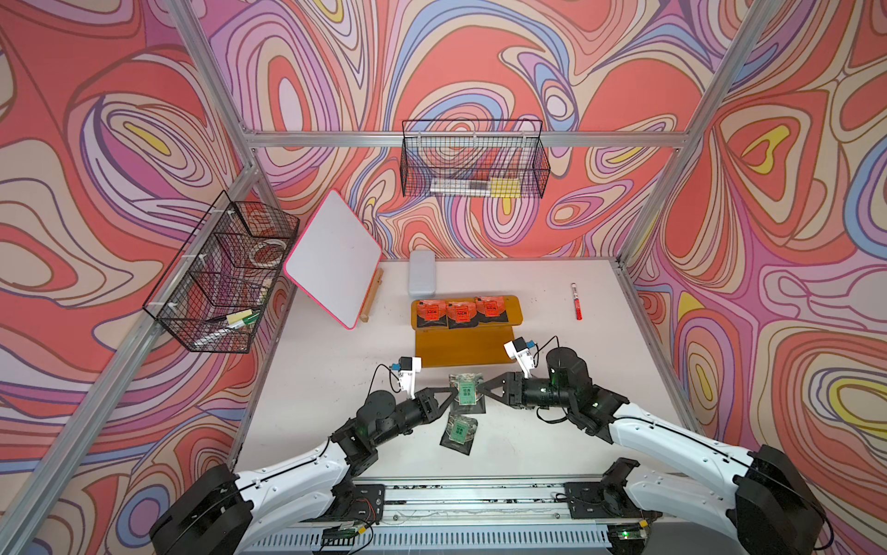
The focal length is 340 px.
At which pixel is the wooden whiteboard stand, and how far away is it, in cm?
(369, 301), 105.0 cm
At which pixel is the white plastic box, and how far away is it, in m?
(422, 268), 1.183 m
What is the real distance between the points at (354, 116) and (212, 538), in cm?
89.9
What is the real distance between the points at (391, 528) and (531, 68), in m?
1.090
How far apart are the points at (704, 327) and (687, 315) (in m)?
0.071
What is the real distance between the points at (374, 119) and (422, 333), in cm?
60.9
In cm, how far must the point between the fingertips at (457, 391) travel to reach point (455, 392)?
0.7
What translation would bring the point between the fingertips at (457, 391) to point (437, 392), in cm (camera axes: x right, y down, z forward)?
-4.3, -0.6, -2.8
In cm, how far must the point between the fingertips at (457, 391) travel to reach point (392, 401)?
18.5
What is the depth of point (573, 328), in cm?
106.1
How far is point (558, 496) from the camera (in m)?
0.745
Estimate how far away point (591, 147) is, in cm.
95.7
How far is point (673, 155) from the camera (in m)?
0.950
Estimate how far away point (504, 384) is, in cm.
70.6
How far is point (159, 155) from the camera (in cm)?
65.7
